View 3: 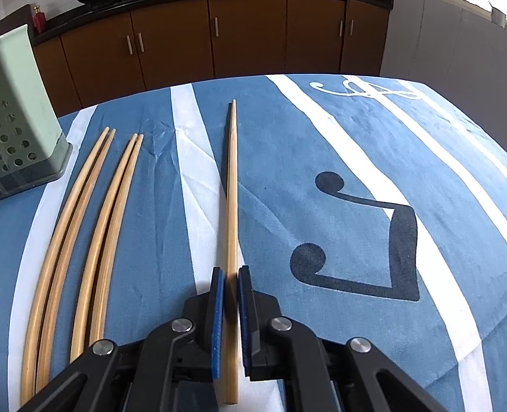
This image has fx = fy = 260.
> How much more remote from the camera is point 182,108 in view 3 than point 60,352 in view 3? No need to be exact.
Approximately 16 centimetres
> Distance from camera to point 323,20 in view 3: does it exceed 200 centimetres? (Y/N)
N
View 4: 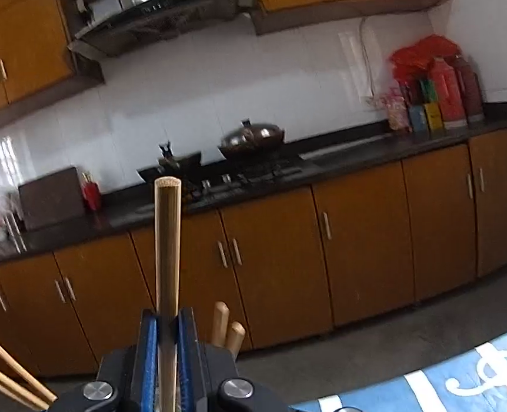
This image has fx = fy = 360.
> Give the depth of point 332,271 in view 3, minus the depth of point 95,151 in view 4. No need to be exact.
-177 centimetres
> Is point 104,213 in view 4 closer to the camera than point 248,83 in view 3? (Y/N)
N
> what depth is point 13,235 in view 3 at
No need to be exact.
Approximately 14 centimetres
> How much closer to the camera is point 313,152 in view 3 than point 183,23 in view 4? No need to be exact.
144 centimetres
